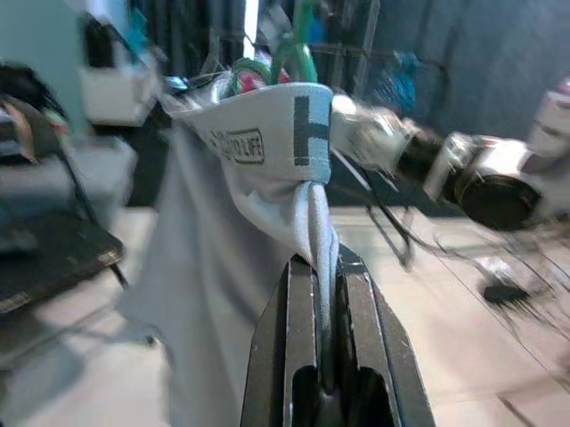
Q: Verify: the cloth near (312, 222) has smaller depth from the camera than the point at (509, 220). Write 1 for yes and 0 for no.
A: 1
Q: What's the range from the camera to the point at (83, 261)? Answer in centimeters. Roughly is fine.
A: 92
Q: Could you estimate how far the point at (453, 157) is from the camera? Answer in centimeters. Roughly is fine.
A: 38
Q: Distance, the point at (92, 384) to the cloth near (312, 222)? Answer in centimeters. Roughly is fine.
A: 113
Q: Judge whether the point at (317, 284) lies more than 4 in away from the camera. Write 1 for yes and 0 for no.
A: 0
